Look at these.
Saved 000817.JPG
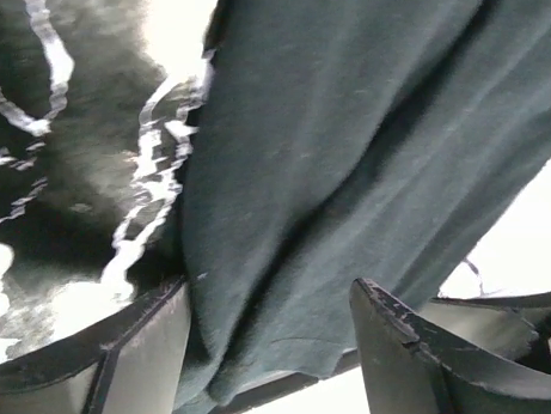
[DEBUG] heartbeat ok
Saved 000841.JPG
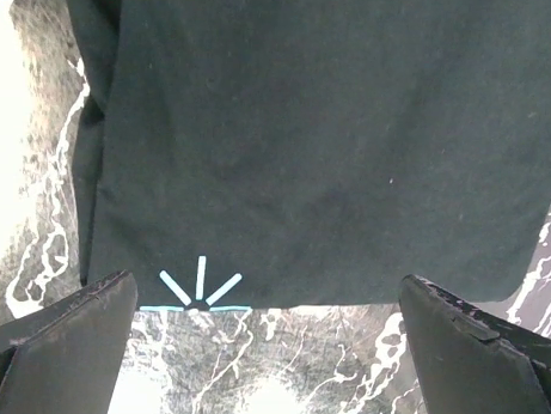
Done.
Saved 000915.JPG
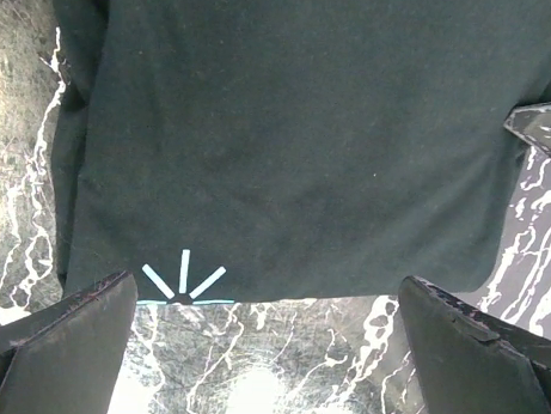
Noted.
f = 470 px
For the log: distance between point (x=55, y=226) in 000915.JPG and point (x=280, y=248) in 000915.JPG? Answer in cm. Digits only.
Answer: 11.1
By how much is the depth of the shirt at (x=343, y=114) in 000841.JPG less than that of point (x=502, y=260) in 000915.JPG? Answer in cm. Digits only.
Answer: 12.7
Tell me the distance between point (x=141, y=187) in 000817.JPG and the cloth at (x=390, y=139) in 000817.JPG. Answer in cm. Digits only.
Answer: 8.1
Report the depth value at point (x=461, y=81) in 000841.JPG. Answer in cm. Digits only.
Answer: 22.0
